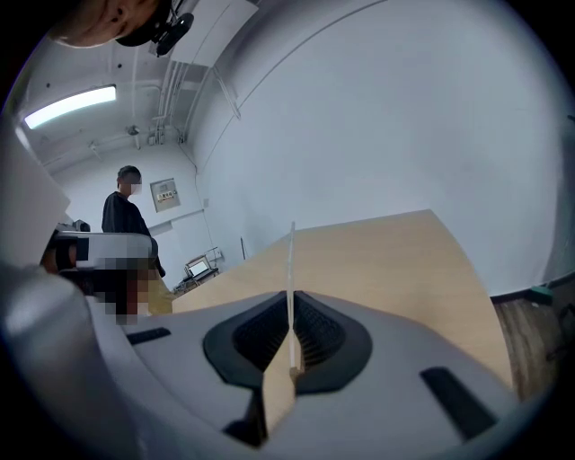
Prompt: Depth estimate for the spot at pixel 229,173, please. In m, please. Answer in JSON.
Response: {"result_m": 1.479}

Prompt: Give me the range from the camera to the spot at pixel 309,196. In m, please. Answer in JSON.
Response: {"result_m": 0.944}

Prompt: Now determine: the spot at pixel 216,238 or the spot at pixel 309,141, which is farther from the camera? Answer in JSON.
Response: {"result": "spot at pixel 216,238"}

